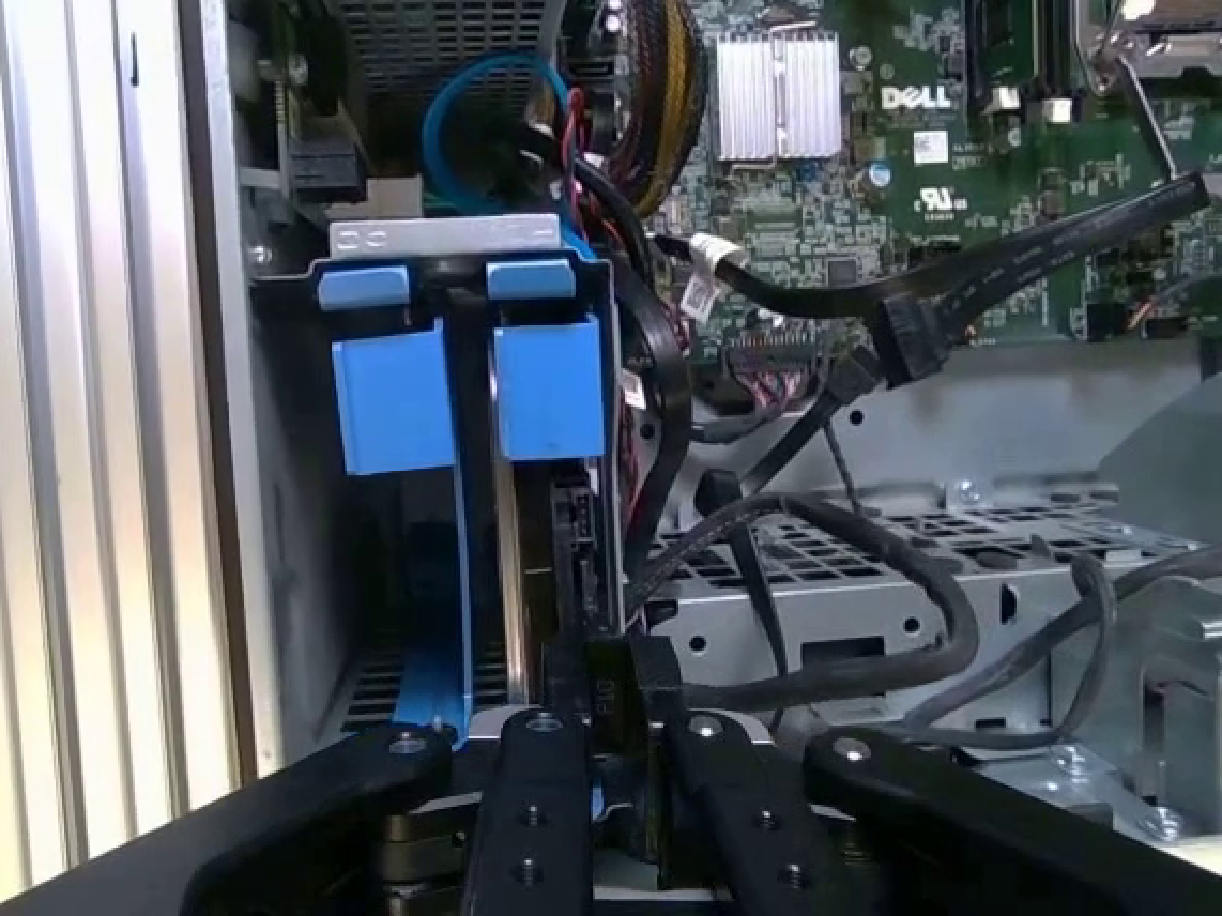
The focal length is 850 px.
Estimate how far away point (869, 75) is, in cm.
30.2
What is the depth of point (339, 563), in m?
0.235
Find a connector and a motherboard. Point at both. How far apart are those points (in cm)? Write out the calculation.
Connector: at (906, 328), depth ~ 13.5 cm
Motherboard: at (934, 172), depth ~ 30.6 cm
Difference across the image ~ 11.3 cm
Depth difference = 30.6 - 13.5 = 17.1 cm
Total distance = sqrt(difference across the image**2 + depth difference**2) = sqrt(11.3**2 + 17.1**2) = 20.5 cm
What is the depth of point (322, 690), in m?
0.212
